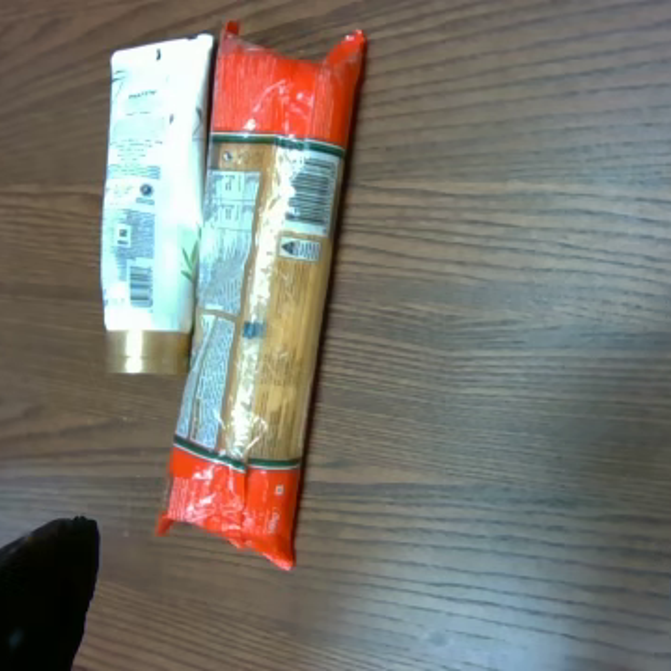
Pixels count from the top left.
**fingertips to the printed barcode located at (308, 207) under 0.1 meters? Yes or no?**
No

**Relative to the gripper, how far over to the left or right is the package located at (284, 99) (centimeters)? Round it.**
5 to the left

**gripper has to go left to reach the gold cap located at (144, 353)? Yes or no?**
Yes

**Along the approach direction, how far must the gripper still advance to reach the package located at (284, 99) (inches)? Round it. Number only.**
11

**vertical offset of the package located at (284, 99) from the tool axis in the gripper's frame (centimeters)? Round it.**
5 up

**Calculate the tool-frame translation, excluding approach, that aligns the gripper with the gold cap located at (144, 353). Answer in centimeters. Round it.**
14 to the left; 9 down

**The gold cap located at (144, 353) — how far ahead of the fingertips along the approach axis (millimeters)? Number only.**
244

